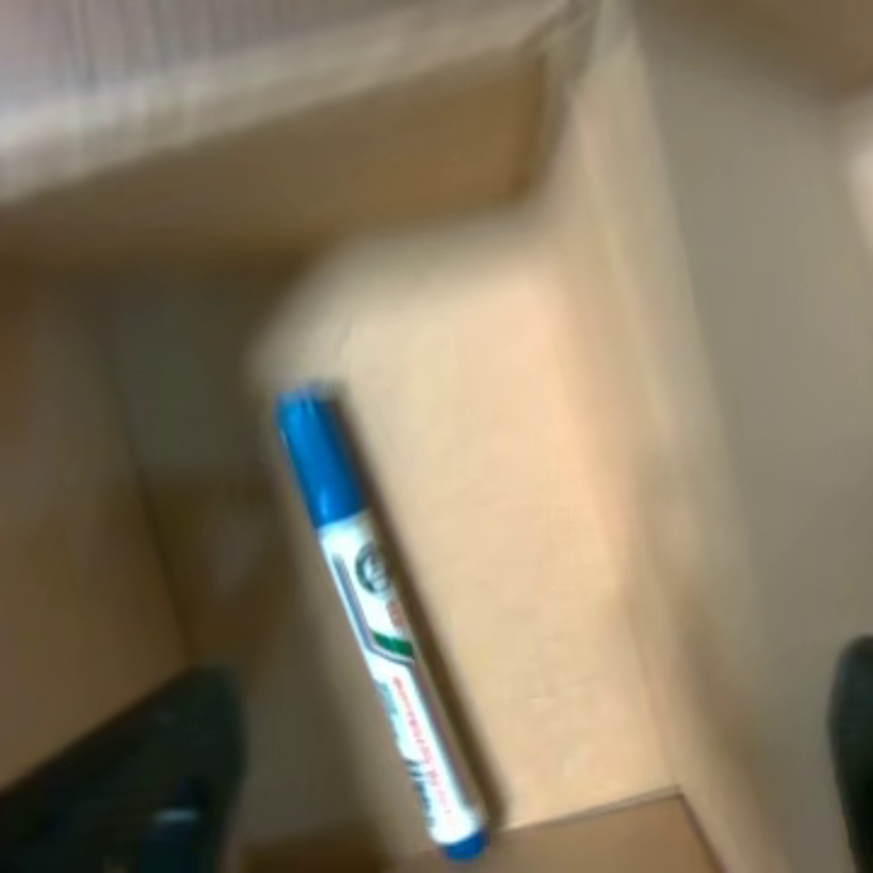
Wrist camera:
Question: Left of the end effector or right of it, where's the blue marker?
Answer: I'm going with left.

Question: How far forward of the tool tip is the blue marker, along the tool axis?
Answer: Around 14.2 centimeters forward.

